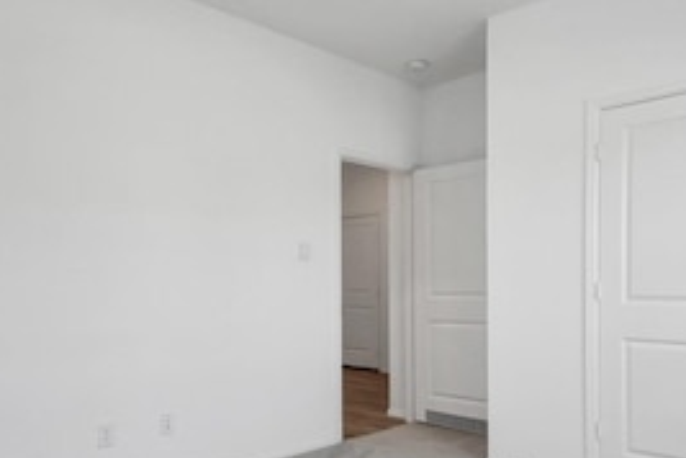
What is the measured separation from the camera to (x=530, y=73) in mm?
3626

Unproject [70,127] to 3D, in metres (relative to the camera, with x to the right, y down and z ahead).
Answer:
(-1.30, -0.47, 3.19)

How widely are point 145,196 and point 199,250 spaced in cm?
43

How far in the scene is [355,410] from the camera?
5.45 meters

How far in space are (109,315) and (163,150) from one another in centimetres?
93

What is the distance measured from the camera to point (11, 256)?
2956 millimetres

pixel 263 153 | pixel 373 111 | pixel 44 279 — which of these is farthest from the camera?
pixel 373 111

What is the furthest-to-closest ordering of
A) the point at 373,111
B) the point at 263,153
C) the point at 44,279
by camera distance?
1. the point at 373,111
2. the point at 263,153
3. the point at 44,279

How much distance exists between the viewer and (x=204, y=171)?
373 centimetres

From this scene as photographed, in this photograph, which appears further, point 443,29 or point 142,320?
point 443,29

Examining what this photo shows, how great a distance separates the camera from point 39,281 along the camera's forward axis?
3.03 meters

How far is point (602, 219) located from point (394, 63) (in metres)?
2.04

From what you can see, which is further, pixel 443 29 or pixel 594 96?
pixel 443 29

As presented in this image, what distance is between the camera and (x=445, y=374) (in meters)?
4.81

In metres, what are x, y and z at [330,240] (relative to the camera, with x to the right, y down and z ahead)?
(-0.08, 0.10, 4.42)

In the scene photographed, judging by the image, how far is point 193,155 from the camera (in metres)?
3.69

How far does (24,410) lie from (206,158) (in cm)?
163

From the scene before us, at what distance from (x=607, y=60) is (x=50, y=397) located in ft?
10.6

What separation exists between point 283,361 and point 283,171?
122 centimetres

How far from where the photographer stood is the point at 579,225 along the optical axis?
3.36 meters

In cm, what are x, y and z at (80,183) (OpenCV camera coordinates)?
(-127, -20, 321)

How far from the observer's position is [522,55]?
367 centimetres

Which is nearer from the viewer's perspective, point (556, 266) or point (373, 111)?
point (556, 266)
